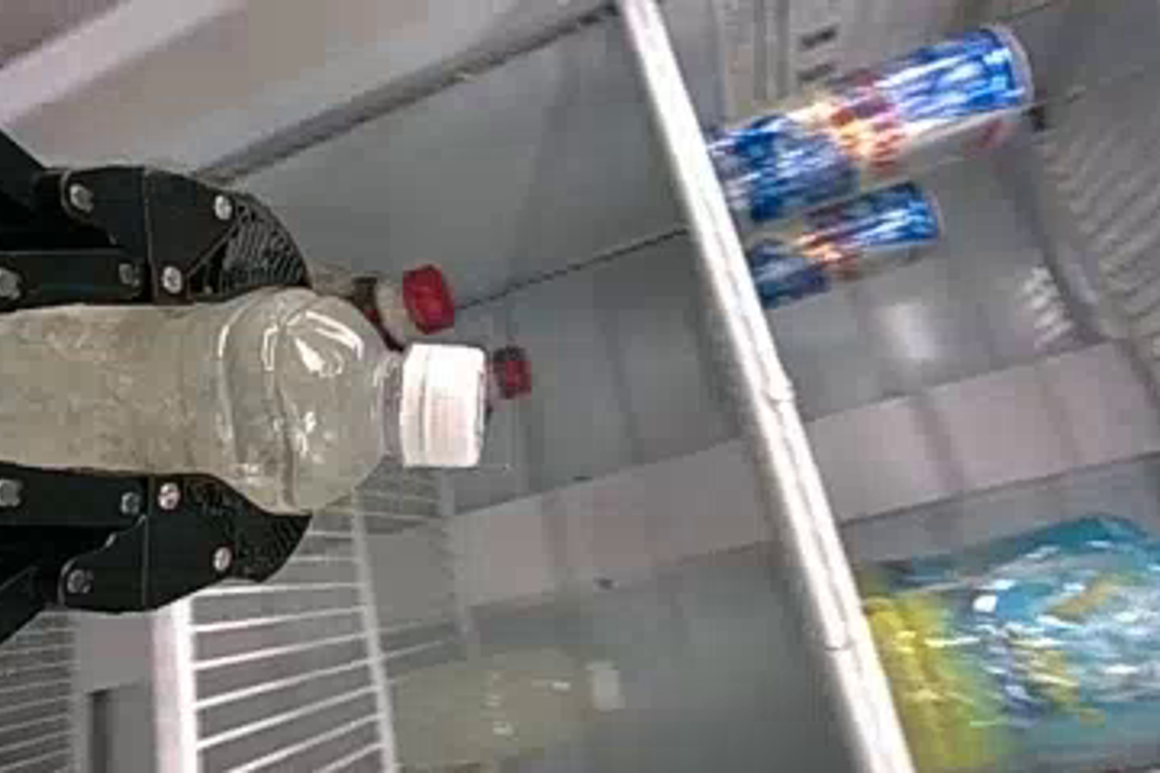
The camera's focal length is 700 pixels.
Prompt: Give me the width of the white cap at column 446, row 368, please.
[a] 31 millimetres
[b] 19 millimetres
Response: b

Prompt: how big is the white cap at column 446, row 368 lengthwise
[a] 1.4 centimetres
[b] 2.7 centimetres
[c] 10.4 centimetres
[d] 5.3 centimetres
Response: b

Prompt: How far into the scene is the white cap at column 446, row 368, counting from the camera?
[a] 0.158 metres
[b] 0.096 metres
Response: a

